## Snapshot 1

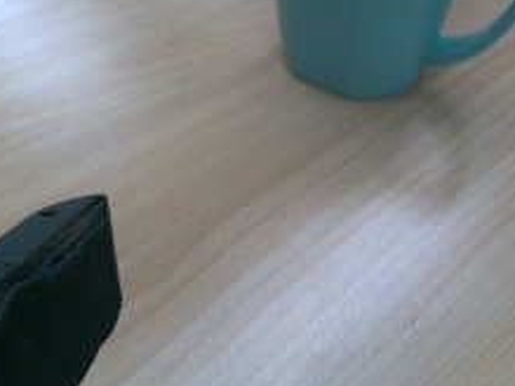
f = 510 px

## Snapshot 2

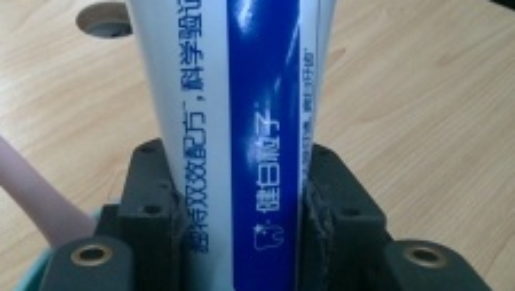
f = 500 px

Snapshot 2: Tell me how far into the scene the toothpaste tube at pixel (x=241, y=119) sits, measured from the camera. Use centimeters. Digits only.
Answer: 7.9
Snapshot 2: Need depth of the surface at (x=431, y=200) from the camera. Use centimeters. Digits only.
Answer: 26.4
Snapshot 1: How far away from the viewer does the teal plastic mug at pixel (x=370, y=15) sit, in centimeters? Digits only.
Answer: 19.8
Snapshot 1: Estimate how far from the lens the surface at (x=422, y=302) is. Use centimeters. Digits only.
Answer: 17.3
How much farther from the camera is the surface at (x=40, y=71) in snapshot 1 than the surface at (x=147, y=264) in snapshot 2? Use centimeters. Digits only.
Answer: 18.1
